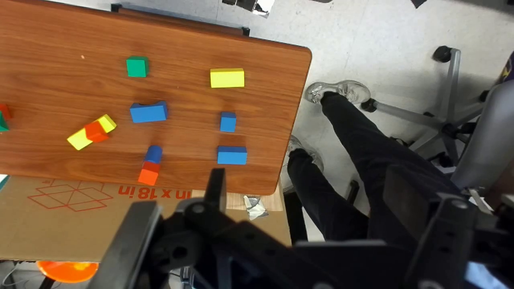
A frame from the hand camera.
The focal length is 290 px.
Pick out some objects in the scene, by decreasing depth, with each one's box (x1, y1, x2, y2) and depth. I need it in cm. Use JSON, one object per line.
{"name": "gray office chair", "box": [361, 46, 514, 192], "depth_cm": 85.1}
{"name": "orange bowl", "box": [36, 261, 98, 283], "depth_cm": 80.8}
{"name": "blue rectangular block", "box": [217, 146, 247, 165], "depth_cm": 59.3}
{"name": "blue rectangular block", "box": [144, 145, 163, 164], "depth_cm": 56.4}
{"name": "yellow block", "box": [67, 128, 92, 150], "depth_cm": 56.0}
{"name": "blue rectangular block", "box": [220, 112, 236, 132], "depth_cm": 55.9}
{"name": "cardboard box", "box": [0, 176, 291, 262], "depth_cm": 55.4}
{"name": "yellow block", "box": [96, 114, 117, 132], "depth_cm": 54.9}
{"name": "orange block", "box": [84, 121, 108, 142], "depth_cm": 53.9}
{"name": "blue rectangular block", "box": [130, 101, 168, 123], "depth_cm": 53.3}
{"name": "yellow block", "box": [210, 68, 245, 88], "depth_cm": 52.3}
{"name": "orange block", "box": [138, 161, 160, 185], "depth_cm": 51.8}
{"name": "green block", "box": [126, 56, 149, 77], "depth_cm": 49.3}

